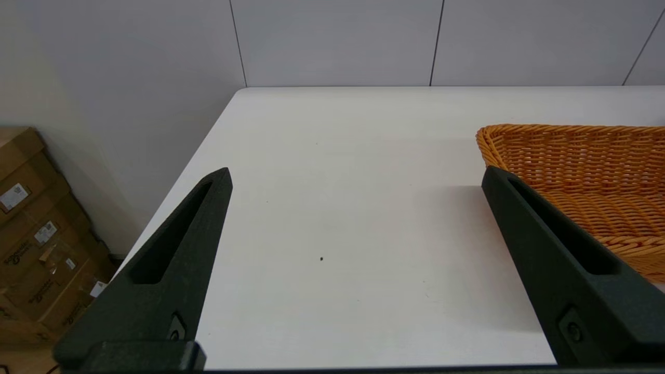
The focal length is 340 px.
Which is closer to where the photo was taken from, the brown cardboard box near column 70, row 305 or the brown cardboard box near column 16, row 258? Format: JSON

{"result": "brown cardboard box near column 16, row 258"}

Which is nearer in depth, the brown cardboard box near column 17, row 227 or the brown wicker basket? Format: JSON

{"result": "brown wicker basket"}

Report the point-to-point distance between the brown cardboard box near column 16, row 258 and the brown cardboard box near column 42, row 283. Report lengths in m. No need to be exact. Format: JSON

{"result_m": 0.12}

